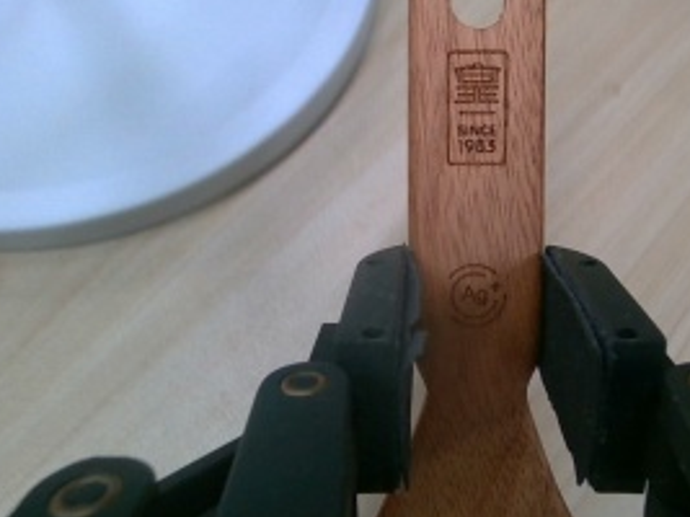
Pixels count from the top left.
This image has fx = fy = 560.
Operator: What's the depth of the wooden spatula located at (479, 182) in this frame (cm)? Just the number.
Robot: 9.4
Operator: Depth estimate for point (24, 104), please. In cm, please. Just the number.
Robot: 17.2
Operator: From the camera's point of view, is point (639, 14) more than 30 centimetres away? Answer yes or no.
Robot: No.
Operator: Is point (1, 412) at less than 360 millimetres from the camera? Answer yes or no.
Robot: Yes.
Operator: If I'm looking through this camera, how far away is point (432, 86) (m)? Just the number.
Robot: 0.095
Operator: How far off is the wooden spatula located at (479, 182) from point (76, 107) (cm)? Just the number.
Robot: 13.0
